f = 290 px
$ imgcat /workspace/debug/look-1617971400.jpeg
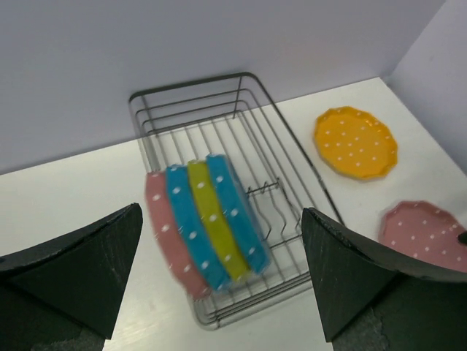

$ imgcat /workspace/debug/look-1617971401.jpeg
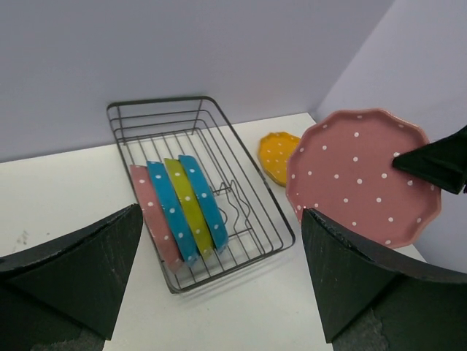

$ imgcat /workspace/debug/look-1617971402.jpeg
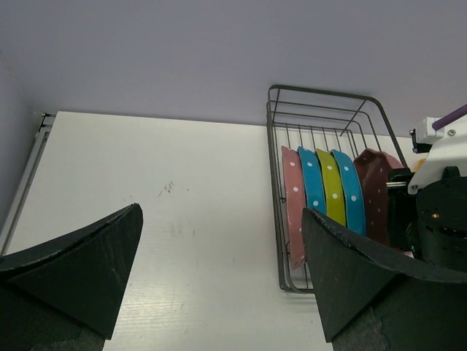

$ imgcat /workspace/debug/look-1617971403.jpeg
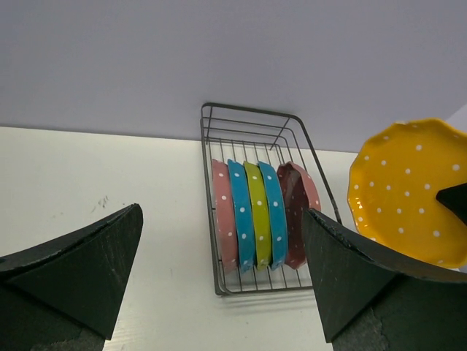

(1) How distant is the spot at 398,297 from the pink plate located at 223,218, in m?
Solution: 0.348
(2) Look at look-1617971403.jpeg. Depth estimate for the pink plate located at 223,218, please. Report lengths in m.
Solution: 0.406
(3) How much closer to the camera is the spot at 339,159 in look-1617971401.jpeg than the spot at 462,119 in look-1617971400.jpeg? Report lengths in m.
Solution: 0.267
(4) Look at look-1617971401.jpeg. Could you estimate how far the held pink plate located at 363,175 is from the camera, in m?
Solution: 0.386
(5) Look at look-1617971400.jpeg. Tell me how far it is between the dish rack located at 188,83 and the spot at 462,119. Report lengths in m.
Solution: 0.642
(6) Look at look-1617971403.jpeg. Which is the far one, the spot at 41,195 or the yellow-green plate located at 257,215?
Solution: spot at 41,195
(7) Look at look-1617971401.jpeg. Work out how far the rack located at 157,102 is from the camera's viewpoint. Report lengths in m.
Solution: 0.622
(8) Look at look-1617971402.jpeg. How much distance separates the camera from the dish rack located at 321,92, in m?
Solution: 0.589
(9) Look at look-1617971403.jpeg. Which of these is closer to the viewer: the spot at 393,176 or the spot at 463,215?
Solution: spot at 463,215
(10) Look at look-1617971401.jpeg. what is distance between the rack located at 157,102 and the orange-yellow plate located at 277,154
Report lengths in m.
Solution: 0.359
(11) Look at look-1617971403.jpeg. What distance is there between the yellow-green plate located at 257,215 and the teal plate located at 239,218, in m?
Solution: 0.030
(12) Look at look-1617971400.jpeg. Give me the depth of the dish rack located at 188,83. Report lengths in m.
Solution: 0.521
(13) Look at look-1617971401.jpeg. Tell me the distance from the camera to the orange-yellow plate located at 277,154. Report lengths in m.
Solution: 0.808
